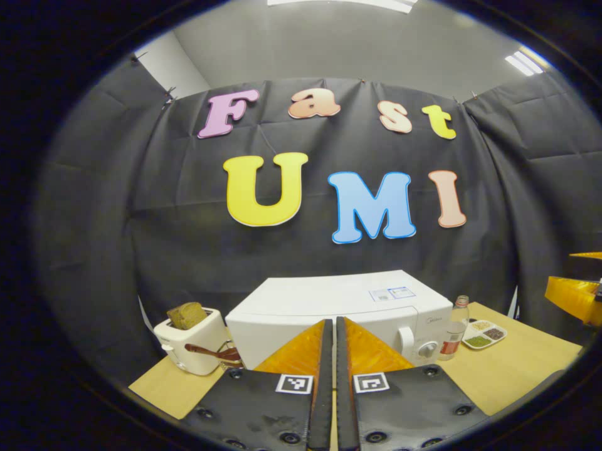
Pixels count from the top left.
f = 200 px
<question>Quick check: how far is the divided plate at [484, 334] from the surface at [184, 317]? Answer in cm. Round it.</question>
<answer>92</answer>
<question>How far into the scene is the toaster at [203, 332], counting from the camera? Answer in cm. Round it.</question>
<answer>42</answer>
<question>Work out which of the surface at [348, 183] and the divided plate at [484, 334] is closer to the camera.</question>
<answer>divided plate at [484, 334]</answer>
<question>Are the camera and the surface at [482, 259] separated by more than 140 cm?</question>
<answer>no</answer>
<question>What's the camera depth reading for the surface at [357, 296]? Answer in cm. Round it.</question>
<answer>39</answer>
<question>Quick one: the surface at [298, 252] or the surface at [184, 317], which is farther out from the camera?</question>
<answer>surface at [298, 252]</answer>
